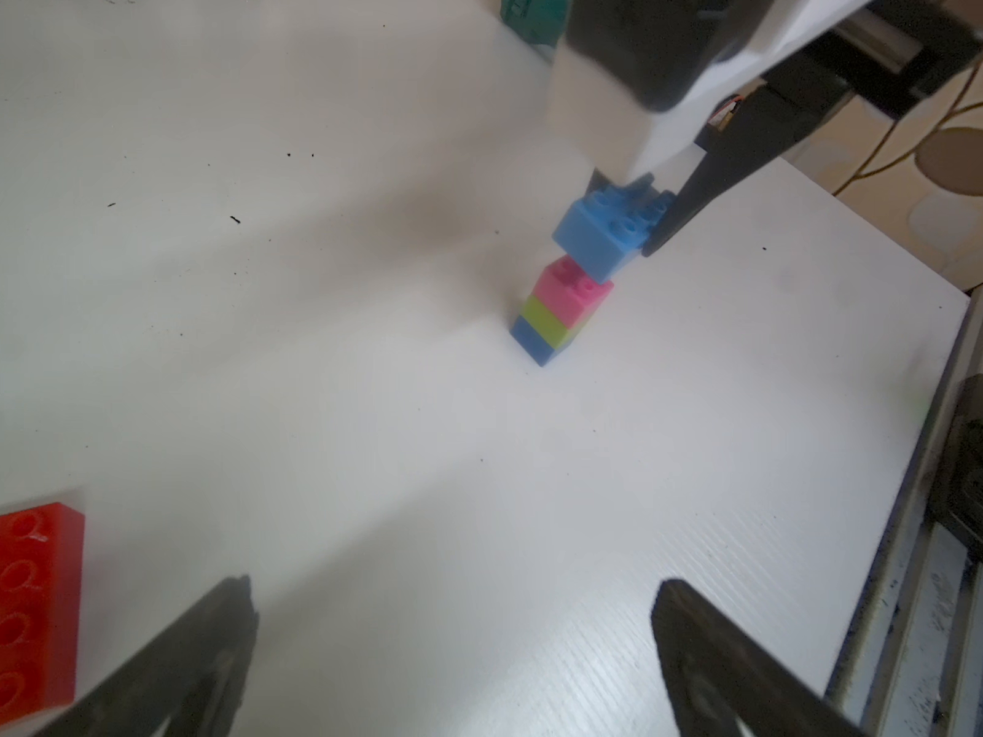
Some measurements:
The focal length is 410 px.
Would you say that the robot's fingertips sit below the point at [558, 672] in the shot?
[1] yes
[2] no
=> [2] no
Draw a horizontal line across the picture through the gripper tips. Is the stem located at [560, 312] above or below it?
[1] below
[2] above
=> [2] above
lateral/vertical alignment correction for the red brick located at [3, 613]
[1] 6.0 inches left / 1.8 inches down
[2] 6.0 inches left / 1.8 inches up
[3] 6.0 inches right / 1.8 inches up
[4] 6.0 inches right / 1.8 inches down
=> [1] 6.0 inches left / 1.8 inches down
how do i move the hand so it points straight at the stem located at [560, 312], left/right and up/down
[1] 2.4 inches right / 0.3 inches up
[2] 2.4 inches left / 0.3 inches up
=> [1] 2.4 inches right / 0.3 inches up
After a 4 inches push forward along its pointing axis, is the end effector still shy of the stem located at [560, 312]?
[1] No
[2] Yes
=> [2] Yes
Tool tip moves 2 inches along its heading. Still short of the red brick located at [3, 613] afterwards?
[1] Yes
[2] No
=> [2] No
